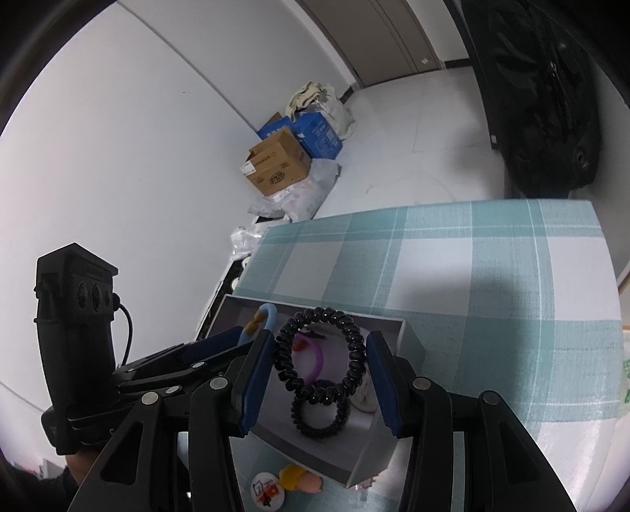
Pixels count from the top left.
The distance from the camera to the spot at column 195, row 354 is 17.2 cm.
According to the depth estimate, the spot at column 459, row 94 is 102.6 cm from the camera.
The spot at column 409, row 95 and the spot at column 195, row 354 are 191.0 cm apart.
